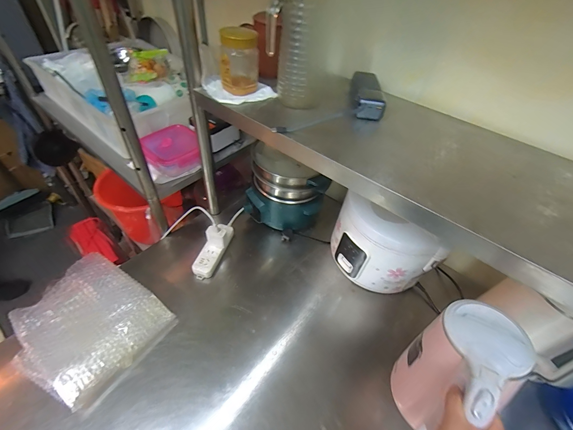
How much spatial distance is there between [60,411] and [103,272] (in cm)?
27.5

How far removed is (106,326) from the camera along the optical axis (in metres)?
0.588

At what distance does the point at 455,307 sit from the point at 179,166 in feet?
2.284

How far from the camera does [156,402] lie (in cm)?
54.2

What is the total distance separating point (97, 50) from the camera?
448mm

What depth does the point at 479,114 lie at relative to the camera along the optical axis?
23.81 inches

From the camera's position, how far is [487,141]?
52.9 cm

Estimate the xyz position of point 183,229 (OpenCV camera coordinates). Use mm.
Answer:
(-316, 46, 850)

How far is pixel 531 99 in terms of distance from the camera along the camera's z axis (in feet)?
1.815

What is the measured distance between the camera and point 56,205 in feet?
6.262

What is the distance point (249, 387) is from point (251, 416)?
5.1 cm

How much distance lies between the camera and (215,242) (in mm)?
755

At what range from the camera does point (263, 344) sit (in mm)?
634

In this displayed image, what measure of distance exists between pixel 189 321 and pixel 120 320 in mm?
149

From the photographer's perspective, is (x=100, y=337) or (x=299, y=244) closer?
(x=100, y=337)

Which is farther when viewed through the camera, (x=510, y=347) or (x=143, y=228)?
(x=143, y=228)

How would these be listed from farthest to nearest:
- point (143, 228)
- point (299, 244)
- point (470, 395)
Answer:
1. point (143, 228)
2. point (299, 244)
3. point (470, 395)

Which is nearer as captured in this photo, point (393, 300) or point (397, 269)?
point (397, 269)

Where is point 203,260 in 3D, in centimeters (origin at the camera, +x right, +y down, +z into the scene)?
(-22.0, 12.1, 73.2)

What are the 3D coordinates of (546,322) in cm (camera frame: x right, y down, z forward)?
(51.1, 21.1, 54.4)

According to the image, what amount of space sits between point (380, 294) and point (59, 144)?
53.18 inches

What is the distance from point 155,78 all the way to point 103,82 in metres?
0.450

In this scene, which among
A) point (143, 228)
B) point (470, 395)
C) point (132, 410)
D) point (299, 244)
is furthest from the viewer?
point (143, 228)
